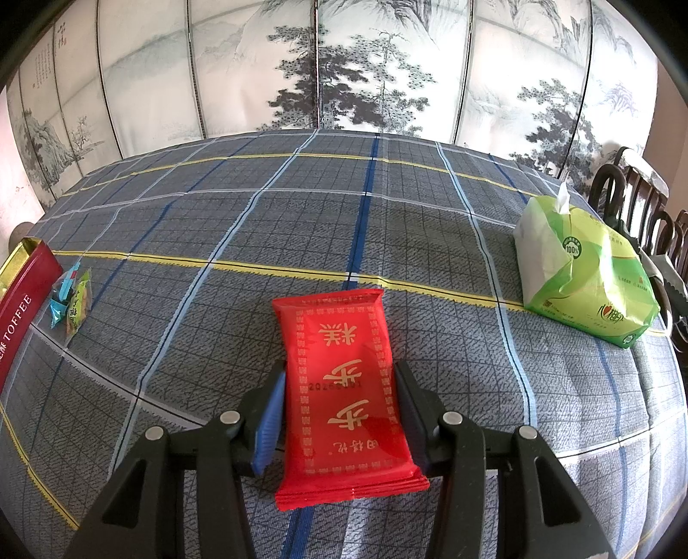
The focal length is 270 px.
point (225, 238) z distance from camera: 19.6 cm
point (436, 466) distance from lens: 6.2 cm
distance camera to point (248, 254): 18.4 cm
